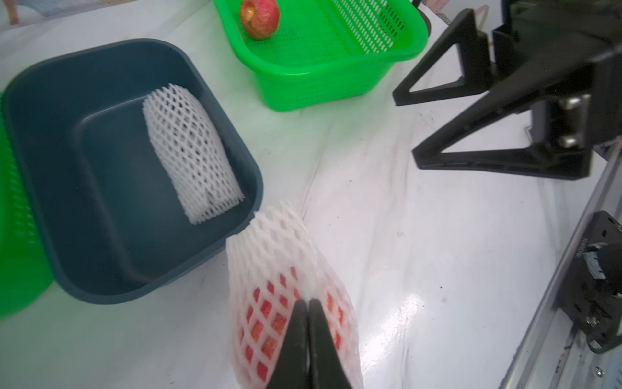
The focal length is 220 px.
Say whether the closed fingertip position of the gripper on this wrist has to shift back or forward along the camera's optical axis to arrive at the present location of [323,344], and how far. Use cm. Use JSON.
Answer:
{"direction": "back", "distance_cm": 2.7}

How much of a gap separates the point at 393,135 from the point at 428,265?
7.16 inches

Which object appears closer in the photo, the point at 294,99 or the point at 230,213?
the point at 230,213

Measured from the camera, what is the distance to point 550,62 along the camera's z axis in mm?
96

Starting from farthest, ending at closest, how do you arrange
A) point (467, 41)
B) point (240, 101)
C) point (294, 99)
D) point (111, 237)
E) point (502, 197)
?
point (502, 197) → point (240, 101) → point (294, 99) → point (111, 237) → point (467, 41)

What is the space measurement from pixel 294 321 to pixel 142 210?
0.234 meters

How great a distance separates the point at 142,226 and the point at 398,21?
1.342 feet

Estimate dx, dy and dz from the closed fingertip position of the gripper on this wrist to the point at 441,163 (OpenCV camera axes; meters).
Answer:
(0.077, -0.065, 0.032)

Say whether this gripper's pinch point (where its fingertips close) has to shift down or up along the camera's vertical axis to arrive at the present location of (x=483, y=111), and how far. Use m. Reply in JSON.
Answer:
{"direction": "up", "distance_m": 0.087}

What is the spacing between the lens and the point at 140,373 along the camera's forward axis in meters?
0.188

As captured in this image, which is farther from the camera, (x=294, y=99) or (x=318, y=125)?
(x=318, y=125)

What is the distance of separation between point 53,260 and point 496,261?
1.509ft

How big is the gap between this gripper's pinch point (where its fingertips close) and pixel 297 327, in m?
0.020

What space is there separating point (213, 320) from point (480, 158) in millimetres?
251

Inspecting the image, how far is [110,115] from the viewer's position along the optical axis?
10.43 inches

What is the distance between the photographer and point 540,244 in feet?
1.035

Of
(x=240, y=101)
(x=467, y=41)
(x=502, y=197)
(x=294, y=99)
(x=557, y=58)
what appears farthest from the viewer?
(x=502, y=197)

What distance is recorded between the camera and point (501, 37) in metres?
0.159

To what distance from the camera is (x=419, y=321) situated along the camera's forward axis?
9.71 inches

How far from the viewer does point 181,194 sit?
0.217 m

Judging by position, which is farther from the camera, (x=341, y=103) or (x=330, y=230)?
(x=341, y=103)

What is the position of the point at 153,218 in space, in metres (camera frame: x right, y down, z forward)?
(-0.167, 0.029, 0.234)

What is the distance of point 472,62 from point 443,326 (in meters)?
0.256

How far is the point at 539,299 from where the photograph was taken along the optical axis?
0.284 metres

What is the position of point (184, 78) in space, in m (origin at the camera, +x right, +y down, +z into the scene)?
(-0.150, -0.126, 0.264)

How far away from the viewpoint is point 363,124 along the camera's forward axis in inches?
13.34

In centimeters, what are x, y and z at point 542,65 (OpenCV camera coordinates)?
(10.5, -5.2, 9.7)
